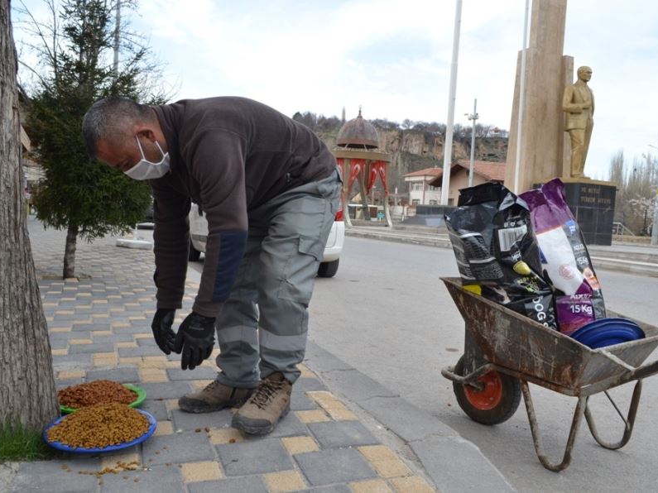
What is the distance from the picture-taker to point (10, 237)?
222 cm

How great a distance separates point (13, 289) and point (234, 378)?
1.10 meters

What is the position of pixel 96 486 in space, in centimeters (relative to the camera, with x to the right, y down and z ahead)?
(-77, 80, 203)

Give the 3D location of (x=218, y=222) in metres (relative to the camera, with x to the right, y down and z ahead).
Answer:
(-0.41, -0.09, 2.24)

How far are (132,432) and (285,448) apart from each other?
587 millimetres

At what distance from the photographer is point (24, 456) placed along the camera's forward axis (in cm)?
219

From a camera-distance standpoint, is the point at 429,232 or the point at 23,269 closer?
the point at 23,269

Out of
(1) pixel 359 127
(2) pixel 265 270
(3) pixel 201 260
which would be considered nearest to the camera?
(2) pixel 265 270

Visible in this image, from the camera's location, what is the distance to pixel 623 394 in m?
3.92

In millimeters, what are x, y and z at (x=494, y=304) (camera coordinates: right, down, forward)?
(749, 264, 2739)

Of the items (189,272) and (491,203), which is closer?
(491,203)

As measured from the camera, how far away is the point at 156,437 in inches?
96.7

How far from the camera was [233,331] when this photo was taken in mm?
2929

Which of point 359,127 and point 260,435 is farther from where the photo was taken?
point 359,127

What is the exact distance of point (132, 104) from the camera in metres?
2.41

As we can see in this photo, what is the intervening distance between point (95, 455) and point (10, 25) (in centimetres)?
162

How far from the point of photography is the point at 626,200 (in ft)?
146

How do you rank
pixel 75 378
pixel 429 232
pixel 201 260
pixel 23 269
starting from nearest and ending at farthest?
1. pixel 23 269
2. pixel 75 378
3. pixel 201 260
4. pixel 429 232

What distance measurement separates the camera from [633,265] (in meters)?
12.2

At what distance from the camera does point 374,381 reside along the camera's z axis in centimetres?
354

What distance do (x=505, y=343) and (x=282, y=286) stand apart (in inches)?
41.6

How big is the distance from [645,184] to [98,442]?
56.2m

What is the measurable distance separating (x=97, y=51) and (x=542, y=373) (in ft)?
22.0
